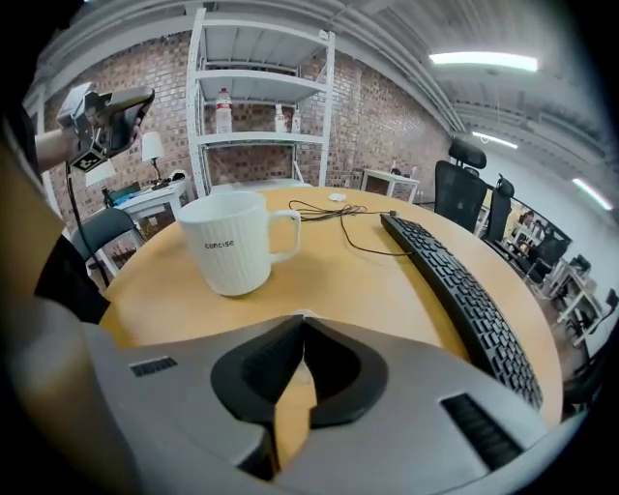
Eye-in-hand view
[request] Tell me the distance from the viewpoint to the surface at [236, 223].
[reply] approximately 0.112 m
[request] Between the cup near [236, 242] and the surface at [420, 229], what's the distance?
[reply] approximately 0.363 m
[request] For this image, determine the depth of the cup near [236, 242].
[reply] approximately 0.120 m
